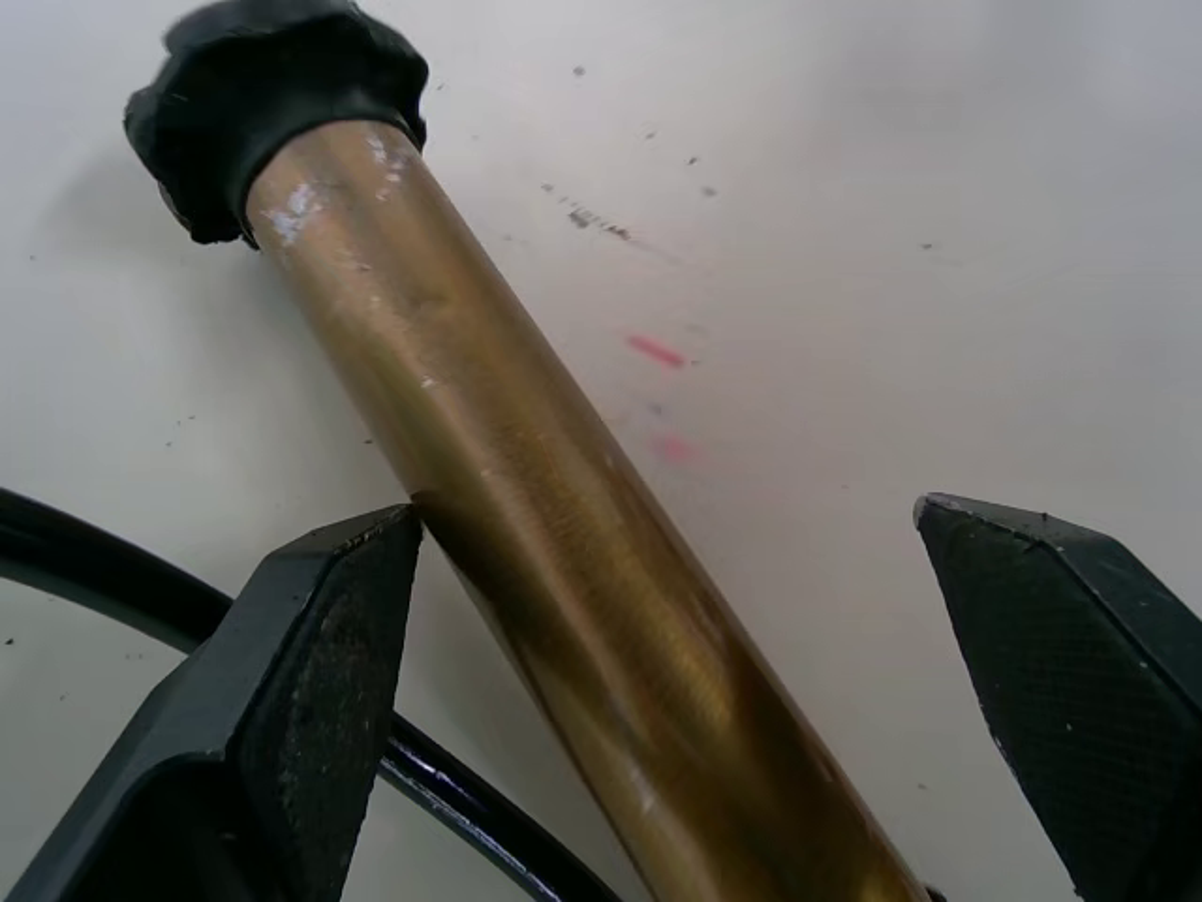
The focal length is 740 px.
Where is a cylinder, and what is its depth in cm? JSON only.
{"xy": [727, 803], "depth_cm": 8.1}
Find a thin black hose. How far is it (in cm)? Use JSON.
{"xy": [51, 553], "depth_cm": 9.4}
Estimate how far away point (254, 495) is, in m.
0.120
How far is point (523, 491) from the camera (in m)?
0.090
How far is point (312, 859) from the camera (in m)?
0.064
